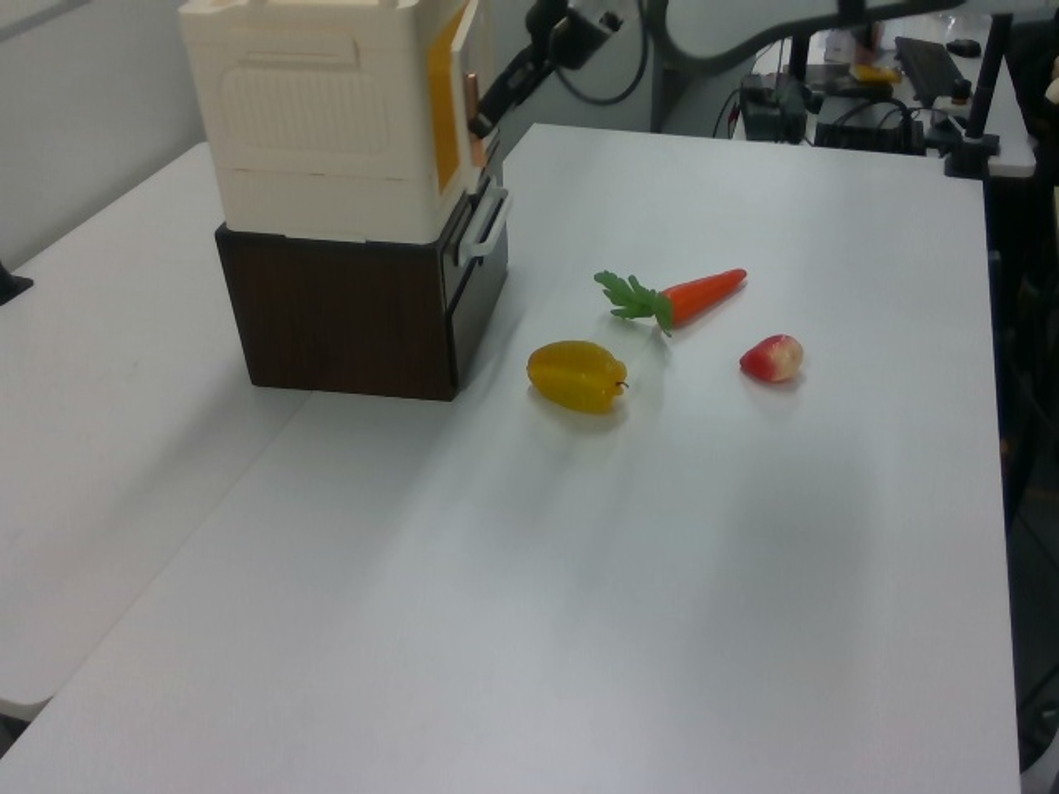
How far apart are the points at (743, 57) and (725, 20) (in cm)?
3.8
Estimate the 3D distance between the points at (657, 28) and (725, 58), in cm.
6.2
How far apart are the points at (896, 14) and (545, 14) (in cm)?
32.5
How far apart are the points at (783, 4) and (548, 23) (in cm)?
24.3
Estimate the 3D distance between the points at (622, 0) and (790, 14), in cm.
17.7
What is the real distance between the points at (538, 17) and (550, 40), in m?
0.03
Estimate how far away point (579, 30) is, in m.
0.95
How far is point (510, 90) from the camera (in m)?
0.98
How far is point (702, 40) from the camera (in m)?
0.83
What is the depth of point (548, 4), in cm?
96.0
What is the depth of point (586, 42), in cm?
96.6
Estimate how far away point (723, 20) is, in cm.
81.8
